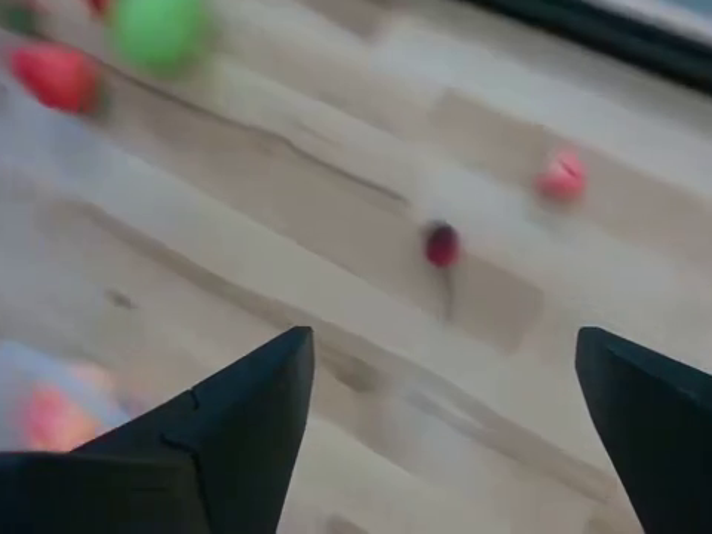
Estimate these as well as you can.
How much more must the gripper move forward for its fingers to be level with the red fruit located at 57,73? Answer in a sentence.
Measured along the approach axis, the fingertips are short of the red fruit located at 57,73 by 24.3cm.

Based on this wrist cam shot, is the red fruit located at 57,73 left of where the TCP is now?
Yes.

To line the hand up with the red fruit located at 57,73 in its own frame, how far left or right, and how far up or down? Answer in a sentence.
It's 24.5cm to the left and 6.3cm up in the gripper's frame.

